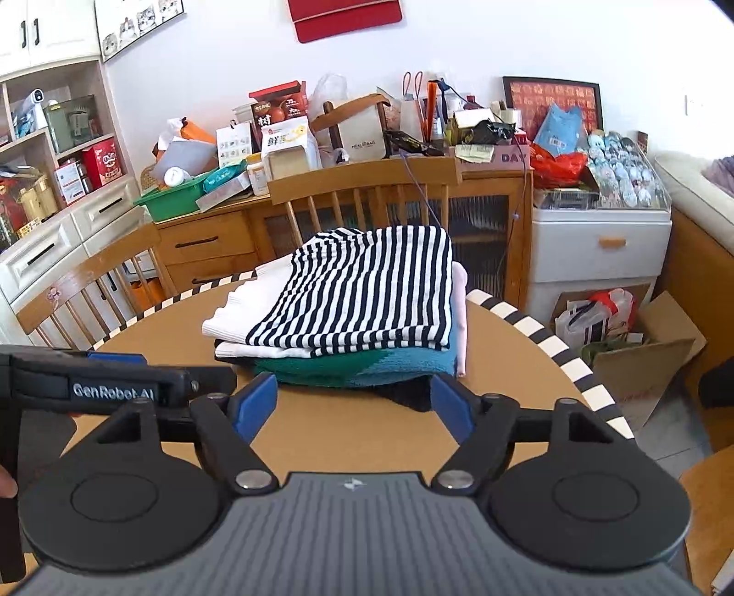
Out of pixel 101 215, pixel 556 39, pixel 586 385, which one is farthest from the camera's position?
pixel 101 215

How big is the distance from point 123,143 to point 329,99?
1.108 meters

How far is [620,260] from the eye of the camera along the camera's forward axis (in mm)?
839

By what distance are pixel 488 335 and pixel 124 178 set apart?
5.479 feet

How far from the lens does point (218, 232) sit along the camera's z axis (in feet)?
3.332

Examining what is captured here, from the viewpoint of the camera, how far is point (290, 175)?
2.899ft

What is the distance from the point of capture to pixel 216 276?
3.636ft

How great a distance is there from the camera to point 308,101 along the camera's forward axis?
929 millimetres

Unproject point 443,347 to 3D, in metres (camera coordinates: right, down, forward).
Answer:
(0.080, 0.044, 0.309)

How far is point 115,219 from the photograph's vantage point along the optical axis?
4.047ft

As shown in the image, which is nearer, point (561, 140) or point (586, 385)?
point (586, 385)

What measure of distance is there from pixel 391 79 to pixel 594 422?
123.5 centimetres

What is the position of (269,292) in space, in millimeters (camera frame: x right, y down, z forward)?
(-115, -10, 438)

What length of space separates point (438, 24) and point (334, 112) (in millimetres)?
557

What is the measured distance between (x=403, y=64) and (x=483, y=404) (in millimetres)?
1228

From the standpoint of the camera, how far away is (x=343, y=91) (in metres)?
0.890

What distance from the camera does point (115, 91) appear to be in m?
1.086

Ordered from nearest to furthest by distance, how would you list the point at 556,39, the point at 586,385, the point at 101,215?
1. the point at 586,385
2. the point at 556,39
3. the point at 101,215

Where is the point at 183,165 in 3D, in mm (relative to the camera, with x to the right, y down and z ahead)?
(-572, -444, 956)

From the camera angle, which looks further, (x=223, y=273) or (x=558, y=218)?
(x=223, y=273)

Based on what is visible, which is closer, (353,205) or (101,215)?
(353,205)

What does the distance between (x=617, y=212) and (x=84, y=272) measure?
1503 millimetres

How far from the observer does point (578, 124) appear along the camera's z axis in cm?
86.3
